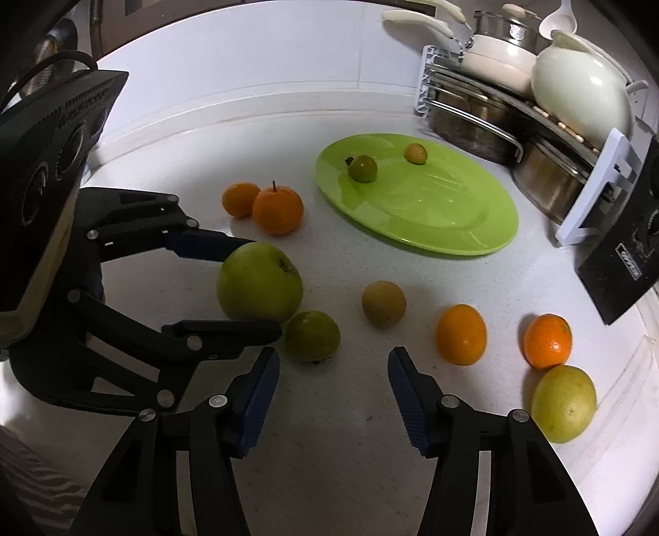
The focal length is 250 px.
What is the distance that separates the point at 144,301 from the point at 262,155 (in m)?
0.23

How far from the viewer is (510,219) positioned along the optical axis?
203mm

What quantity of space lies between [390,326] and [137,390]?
0.13 m

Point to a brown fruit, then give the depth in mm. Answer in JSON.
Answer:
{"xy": [384, 304], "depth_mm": 141}

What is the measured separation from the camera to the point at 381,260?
186 millimetres

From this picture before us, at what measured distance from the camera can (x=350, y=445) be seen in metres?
0.11

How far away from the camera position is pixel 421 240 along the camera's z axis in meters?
0.18

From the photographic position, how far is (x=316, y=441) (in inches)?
4.48

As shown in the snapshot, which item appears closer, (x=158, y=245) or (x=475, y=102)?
(x=158, y=245)

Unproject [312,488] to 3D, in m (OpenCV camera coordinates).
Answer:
(-0.011, 0.104, 0.098)

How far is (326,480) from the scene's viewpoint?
10.1 centimetres

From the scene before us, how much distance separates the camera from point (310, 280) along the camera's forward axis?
0.17 m

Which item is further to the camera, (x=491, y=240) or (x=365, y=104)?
(x=365, y=104)

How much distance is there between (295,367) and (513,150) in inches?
17.37

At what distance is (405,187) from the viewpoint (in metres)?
0.24

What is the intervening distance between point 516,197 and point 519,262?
0.14m

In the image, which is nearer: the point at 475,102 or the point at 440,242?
the point at 440,242

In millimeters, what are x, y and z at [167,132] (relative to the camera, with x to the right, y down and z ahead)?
(-326, -297, 354)
